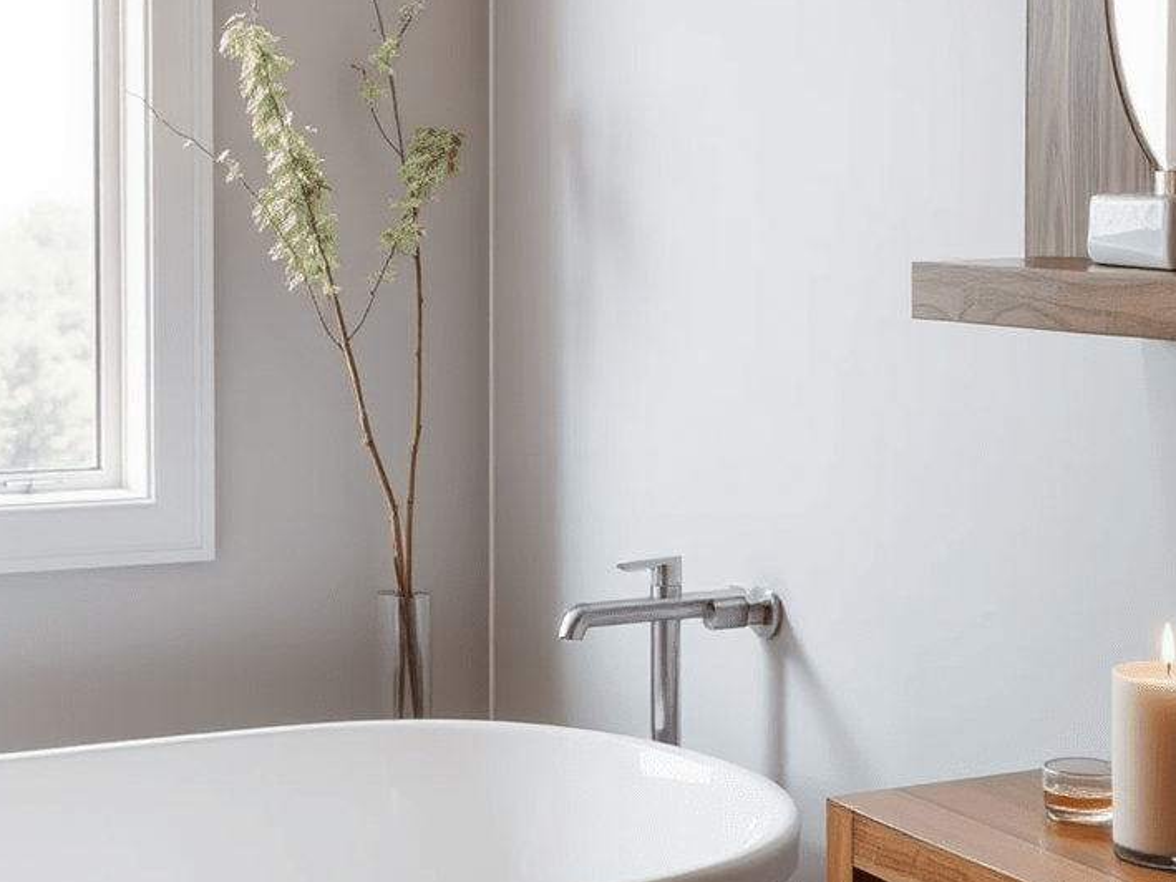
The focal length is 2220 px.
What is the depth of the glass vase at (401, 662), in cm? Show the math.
Edge pixels: (398, 592), (398, 718)
True size ≈ 19.4 cm
Apparent size = 718 - 592 = 126 px
Distance = focal length · true size / apparent size = 2220 · 19.4 / 126 = 341.8 cm
